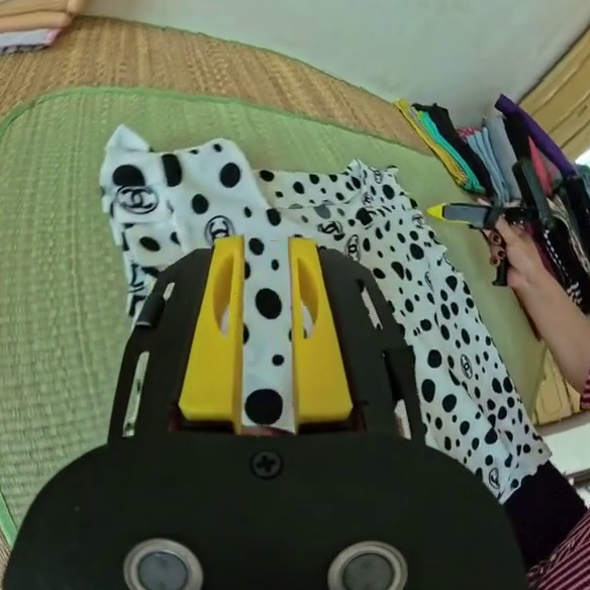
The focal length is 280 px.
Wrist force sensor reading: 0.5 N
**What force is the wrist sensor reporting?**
0.5 N

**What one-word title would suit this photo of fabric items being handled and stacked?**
Laundry

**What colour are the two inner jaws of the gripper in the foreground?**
Bright yellow

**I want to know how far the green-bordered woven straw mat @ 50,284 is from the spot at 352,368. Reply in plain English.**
The 3D distance between the green-bordered woven straw mat @ 50,284 and the spot at 352,368 comes to 23.2cm.

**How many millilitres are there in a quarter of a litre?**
There are 250 millilitres in a quarter of a litre.

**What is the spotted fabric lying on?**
It is lying on a woven mat.

